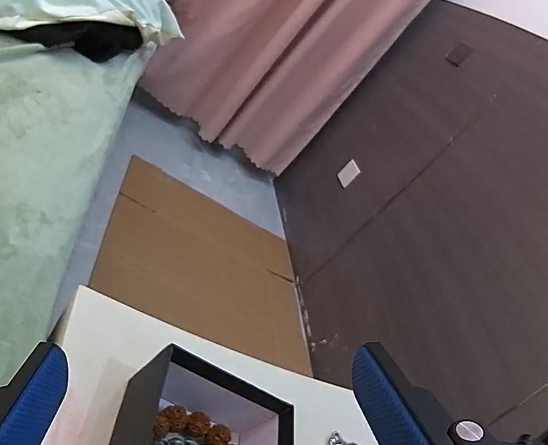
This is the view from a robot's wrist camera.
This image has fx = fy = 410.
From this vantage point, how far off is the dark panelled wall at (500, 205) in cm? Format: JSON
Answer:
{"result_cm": 87.8}
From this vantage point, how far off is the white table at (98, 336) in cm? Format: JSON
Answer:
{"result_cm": 25.4}
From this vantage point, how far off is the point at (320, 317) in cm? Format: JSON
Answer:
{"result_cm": 120.1}
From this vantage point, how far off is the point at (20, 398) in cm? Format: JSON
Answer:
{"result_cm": 7.3}
